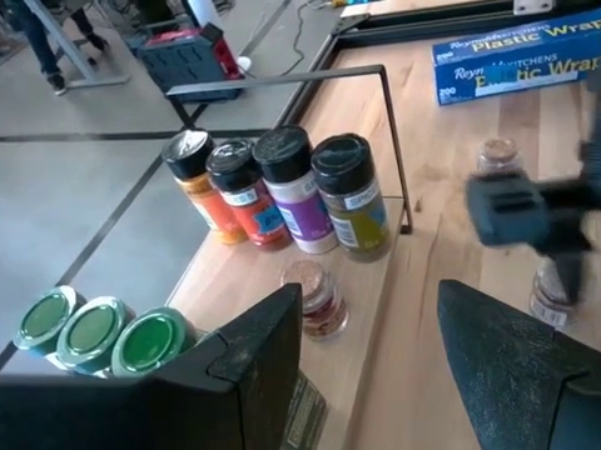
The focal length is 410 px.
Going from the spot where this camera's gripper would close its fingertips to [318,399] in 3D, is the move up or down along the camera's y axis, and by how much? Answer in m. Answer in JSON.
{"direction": "down", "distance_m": 0.091}

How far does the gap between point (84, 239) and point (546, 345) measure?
7.280ft

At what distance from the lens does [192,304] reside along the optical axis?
37.5 cm

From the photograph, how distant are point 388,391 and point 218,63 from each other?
2.253 metres

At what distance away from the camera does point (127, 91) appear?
3034 mm

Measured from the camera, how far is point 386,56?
0.647m

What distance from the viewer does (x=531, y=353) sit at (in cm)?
6.3

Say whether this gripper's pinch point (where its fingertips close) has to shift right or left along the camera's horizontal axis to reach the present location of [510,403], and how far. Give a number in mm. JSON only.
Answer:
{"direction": "right", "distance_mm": 19}

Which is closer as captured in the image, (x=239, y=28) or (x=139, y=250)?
(x=139, y=250)

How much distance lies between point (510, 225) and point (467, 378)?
0.141 m

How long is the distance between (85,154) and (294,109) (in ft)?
7.863

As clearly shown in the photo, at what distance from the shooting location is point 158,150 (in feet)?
7.652

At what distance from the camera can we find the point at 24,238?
218.7 centimetres

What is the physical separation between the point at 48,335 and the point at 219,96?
93.78 inches

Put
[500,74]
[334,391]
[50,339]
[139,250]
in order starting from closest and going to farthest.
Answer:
[50,339], [334,391], [500,74], [139,250]

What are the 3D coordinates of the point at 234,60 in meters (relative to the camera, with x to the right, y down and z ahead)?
(-0.372, -0.945, 2.359)

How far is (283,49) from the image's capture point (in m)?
2.696

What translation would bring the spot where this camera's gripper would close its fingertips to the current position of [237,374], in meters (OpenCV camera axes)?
(-0.027, 0.002, -0.048)

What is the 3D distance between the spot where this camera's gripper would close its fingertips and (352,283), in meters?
0.228

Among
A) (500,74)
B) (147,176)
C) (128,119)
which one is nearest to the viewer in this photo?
(500,74)

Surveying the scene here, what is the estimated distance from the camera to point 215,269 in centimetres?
39.4

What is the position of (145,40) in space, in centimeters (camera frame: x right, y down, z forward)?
(-88.3, -106.2, 239.1)

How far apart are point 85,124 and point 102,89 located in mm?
482

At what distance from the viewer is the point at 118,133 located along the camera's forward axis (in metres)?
2.631

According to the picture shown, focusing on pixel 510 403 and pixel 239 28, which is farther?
pixel 239 28

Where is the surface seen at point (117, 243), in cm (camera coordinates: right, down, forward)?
(-83.0, 8.3, 190.2)

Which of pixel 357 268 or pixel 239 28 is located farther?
pixel 239 28
